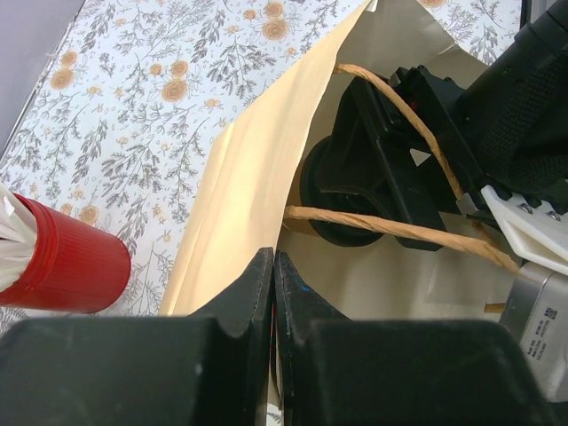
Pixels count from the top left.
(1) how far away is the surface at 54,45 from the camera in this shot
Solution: Around 23.3 inches
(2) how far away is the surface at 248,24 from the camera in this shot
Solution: Around 21.5 inches
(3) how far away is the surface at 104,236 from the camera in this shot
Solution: Around 16.4 inches
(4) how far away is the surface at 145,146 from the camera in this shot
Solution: Around 19.7 inches
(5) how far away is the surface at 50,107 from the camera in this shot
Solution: Around 21.6 inches
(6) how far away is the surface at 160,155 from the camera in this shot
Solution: Around 19.4 inches
